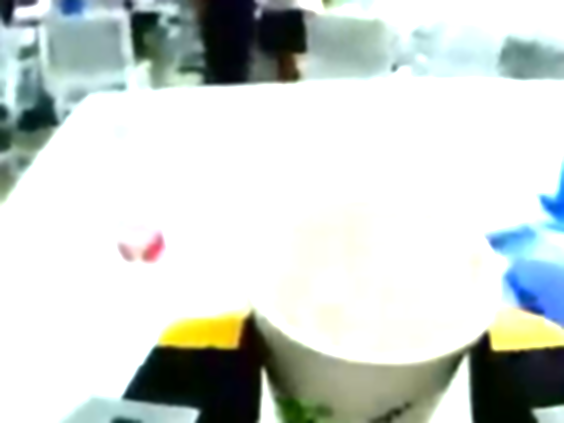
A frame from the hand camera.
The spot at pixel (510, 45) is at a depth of 89.8 inches.
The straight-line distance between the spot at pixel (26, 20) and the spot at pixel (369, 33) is 101.5 inches.
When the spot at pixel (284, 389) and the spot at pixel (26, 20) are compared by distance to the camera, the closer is the spot at pixel (284, 389).
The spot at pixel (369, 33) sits 72.6 inches from the camera.
